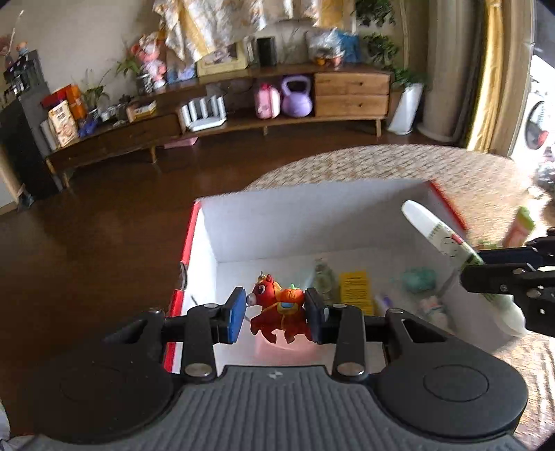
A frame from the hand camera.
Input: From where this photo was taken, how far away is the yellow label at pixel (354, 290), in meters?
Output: Roughly 0.256 meters.
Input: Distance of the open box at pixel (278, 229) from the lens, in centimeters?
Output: The open box at pixel (278, 229) sits about 30.2 centimeters away.
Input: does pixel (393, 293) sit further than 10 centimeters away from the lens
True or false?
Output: True
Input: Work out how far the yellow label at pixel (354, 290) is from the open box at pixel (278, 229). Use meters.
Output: About 0.110 meters, straight-line.
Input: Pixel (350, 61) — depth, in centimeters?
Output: I'd estimate 142.9 centimeters.
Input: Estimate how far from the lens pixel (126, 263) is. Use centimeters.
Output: It's 99.7 centimeters away.
